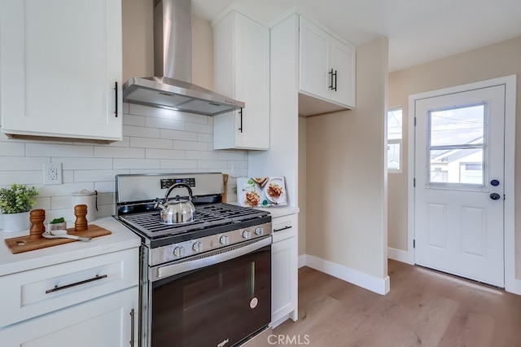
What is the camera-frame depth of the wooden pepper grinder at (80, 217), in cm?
126.2
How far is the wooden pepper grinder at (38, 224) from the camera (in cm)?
112.4
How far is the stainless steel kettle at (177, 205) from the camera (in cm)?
141.5
